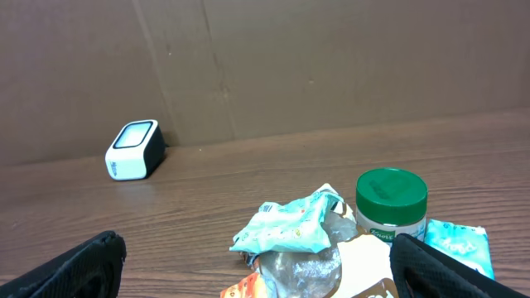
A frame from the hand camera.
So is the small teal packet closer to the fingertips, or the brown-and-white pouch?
The brown-and-white pouch.

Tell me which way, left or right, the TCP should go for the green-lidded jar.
Right.

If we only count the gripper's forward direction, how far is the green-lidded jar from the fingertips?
13.0 cm.

